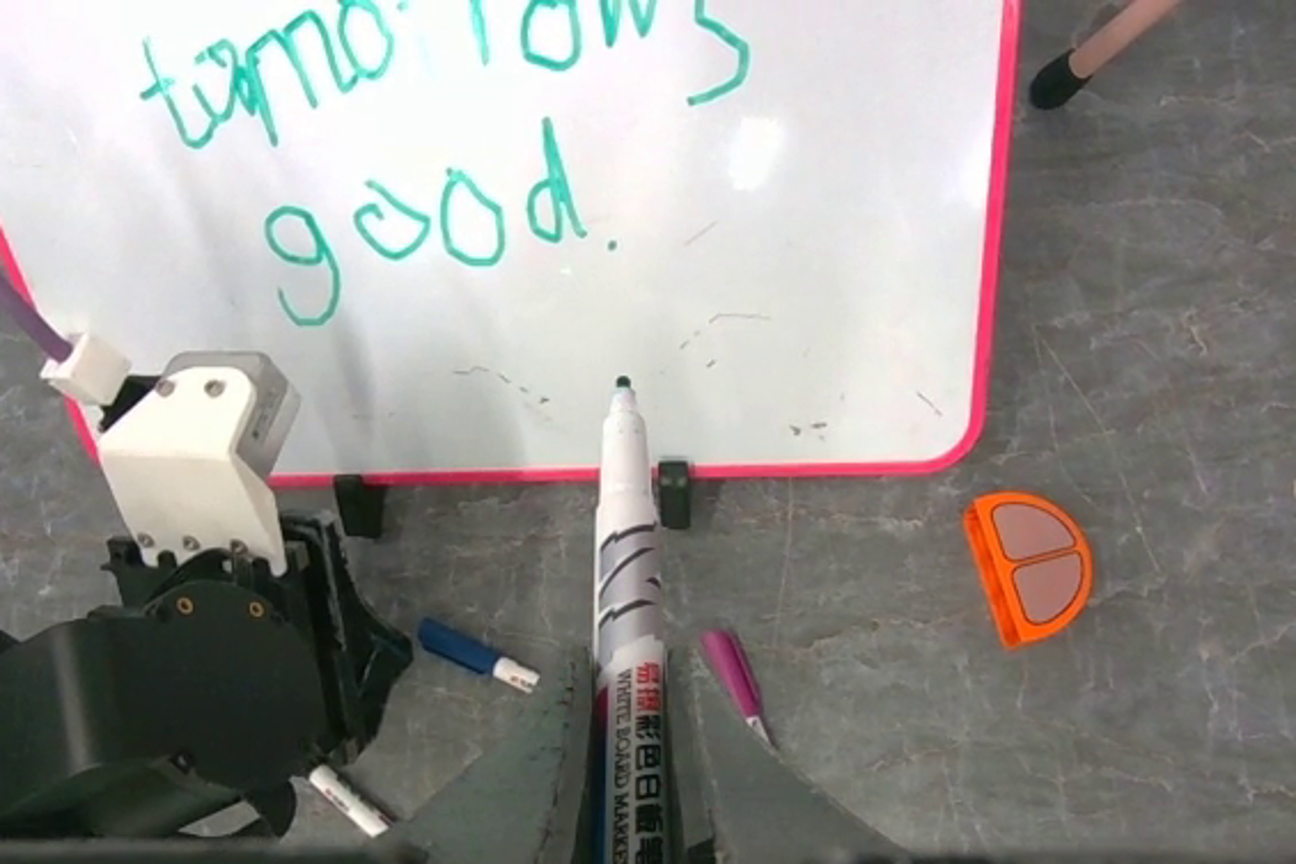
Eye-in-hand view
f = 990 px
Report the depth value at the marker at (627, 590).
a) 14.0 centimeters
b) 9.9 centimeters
a)
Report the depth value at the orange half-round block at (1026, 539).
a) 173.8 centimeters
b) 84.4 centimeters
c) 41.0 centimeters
c)
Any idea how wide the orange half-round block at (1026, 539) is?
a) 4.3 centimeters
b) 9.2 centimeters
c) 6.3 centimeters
a)
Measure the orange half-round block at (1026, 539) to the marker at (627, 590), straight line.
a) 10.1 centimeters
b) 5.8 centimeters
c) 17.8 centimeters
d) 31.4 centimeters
d)
